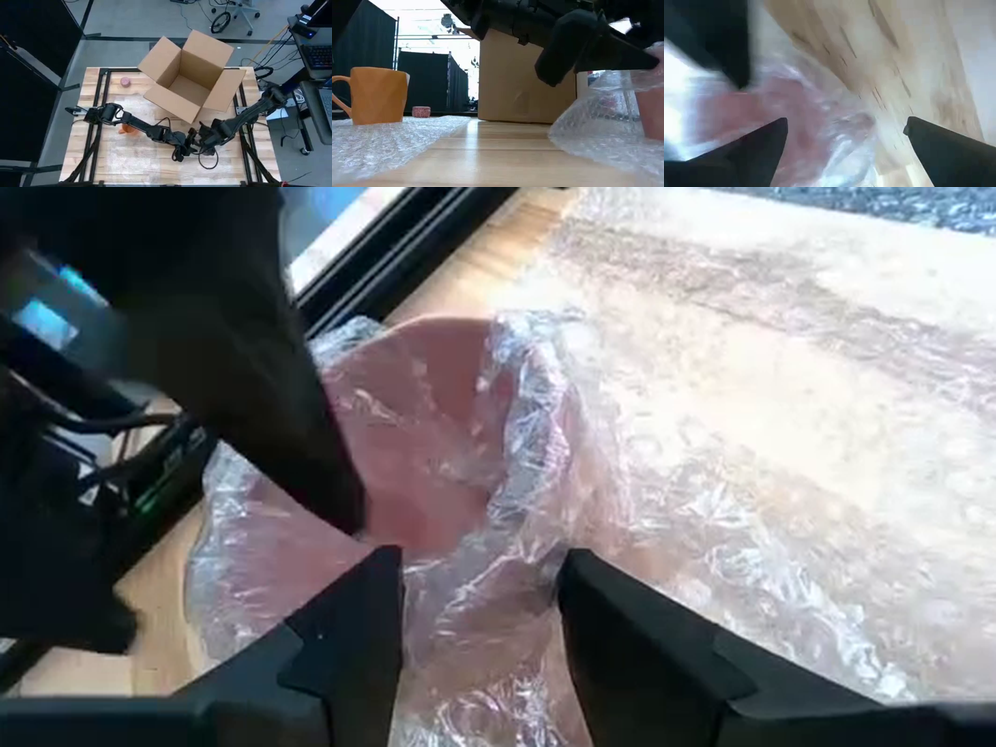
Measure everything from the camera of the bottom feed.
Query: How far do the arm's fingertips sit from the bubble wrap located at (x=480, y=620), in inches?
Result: 0.4 in
